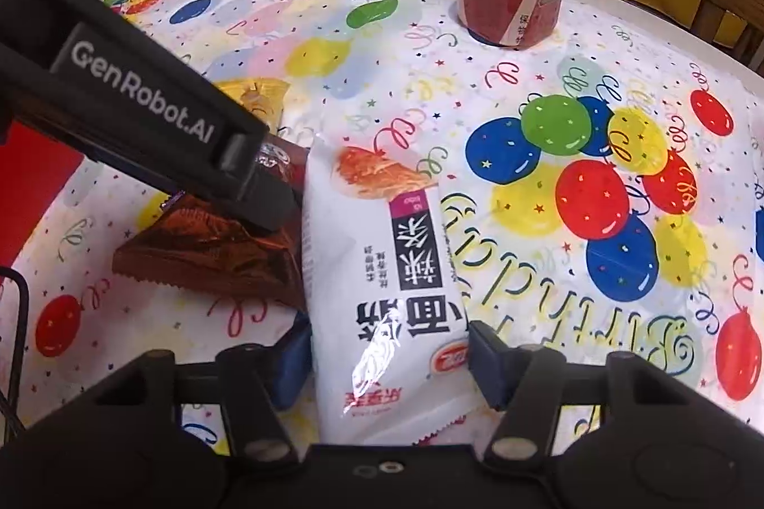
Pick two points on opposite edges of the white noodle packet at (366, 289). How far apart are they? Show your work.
Physical size ≈ 5.2 cm
Edge pixels: (306, 296), (455, 281)
Size in the image = √((455 − 306)² + (296 − 281)²) = 150 px
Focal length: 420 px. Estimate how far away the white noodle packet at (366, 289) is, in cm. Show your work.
Depth = focal length × physical size ÷ size in the image = 420 × 5.2 ÷ 150 = 14.6 cm
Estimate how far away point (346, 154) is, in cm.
17.4
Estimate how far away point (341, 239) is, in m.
0.152
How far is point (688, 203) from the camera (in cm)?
20.3
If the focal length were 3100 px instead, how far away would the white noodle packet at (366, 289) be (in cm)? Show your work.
Depth = focal length × physical size ÷ size in the image = 3100 × 5.2 ÷ 150 = 107.5 cm
